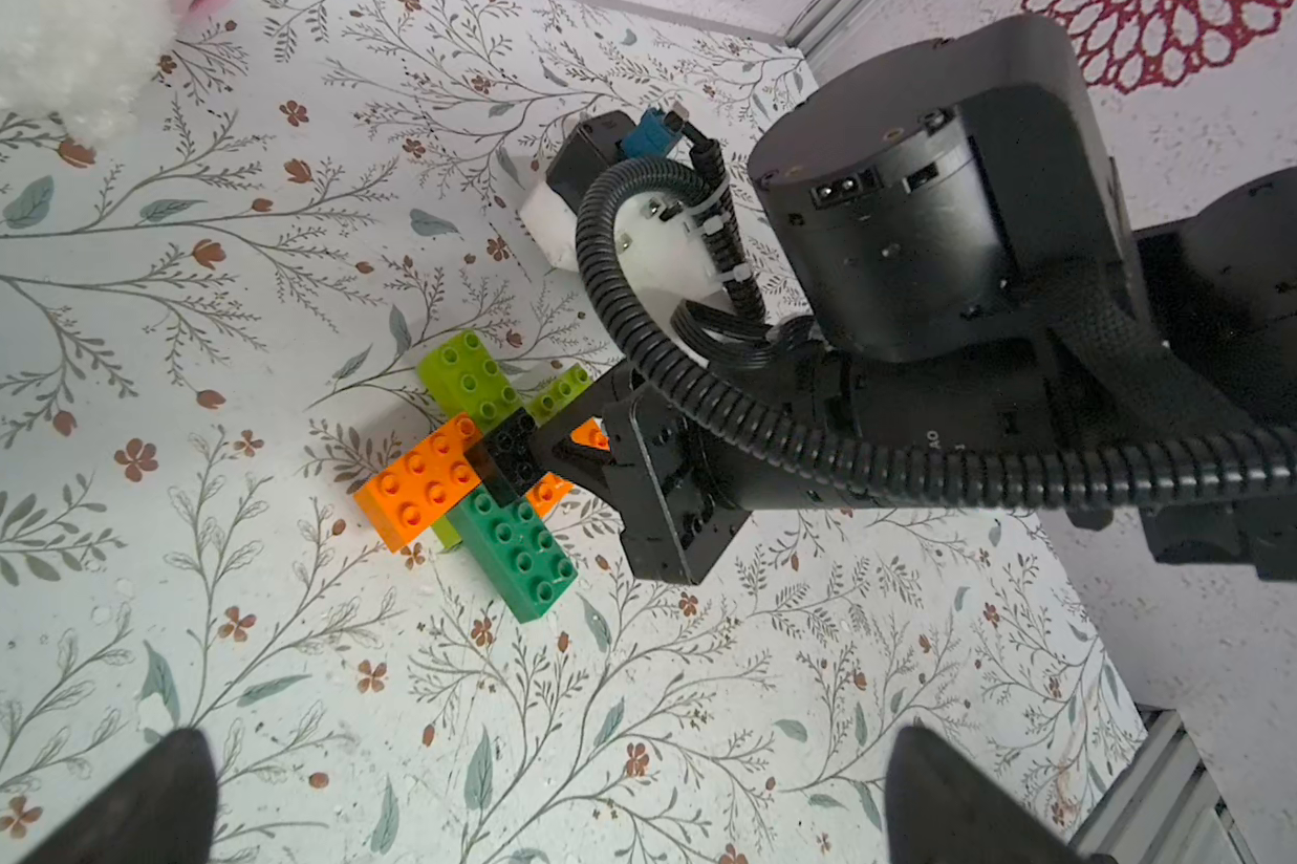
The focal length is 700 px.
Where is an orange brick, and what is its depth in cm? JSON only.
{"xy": [411, 494], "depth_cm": 32.7}
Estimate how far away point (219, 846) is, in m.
0.267
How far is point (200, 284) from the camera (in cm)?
34.8
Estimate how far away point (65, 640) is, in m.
0.269
